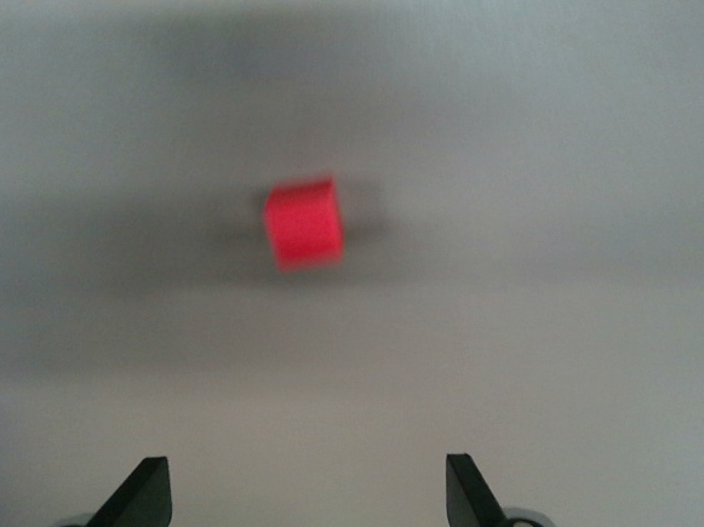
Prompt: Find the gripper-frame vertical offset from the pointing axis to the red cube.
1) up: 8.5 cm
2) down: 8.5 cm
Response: 1

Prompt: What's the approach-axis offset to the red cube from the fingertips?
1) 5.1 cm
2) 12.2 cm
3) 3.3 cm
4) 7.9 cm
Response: 4

